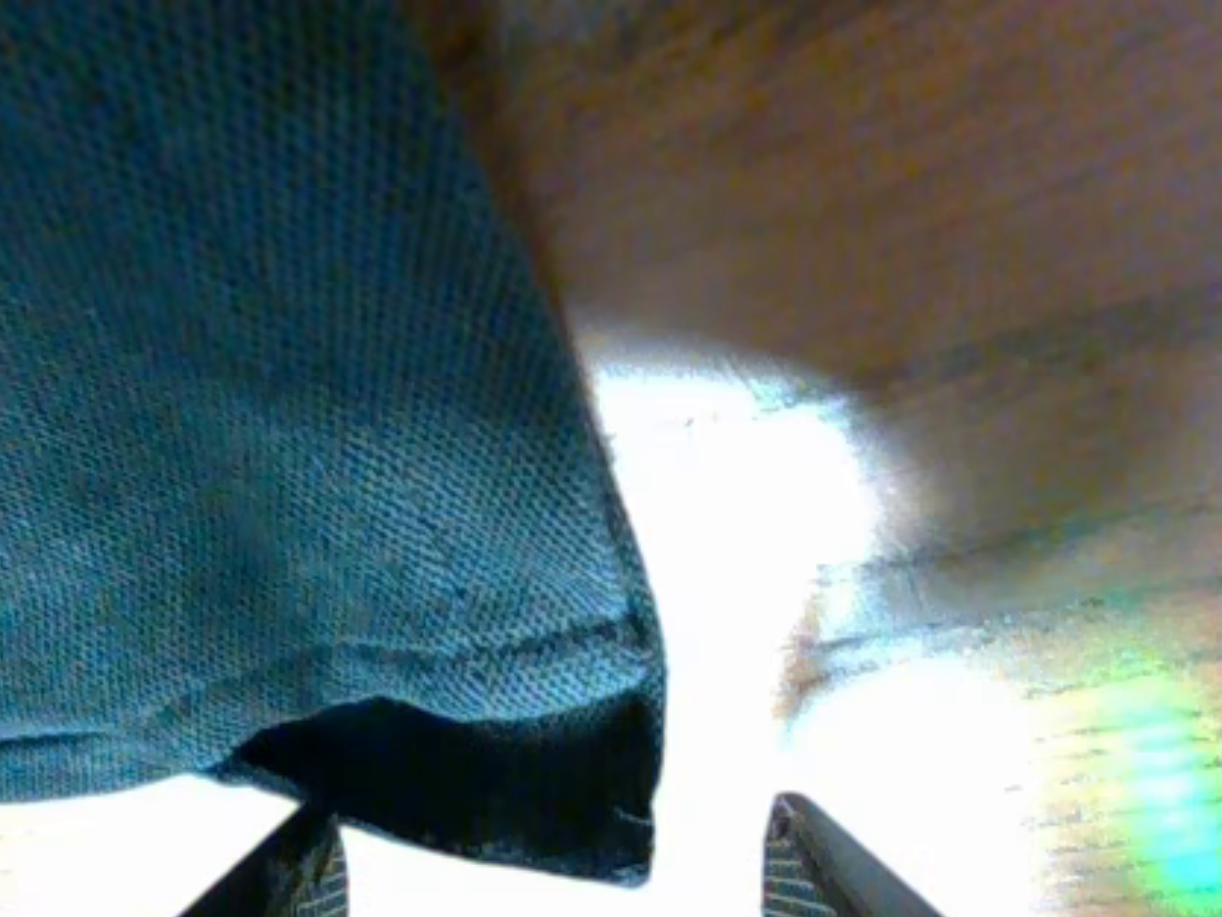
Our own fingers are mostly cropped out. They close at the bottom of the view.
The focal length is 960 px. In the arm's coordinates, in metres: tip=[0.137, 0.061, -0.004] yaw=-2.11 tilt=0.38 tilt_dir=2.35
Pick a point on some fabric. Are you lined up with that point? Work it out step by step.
Fabric: at (118, 501)
Going straight down, the gripper lands at: (552, 831)
Gap right in the picture ~ -0.035 m
Gap up in the picture ~ 0.039 m
Picture right, in the arm's axes = (cos(yaw), sin(yaw)) = (cos(-2.11), sin(-2.11)) = (-0.513, -0.858)
Picture up, in the arm's axes = (-sin(yaw), cos(yaw)) = (0.858, -0.513)
Move = gap right * picture right + gap up * picture up = -0.035 * (-0.513, -0.858) + 0.039 * (0.858, -0.513) = (0.051, 0.010) m
Target = tip + move = (0.137, 0.061) + (0.051, 0.010) = (0.188, 0.071) m
Distance to move = sqrt(0.051**2 + 0.010**2) = 0.052 m
Lined up (within 0.02 m)? 0.052 >= 0.02, so no
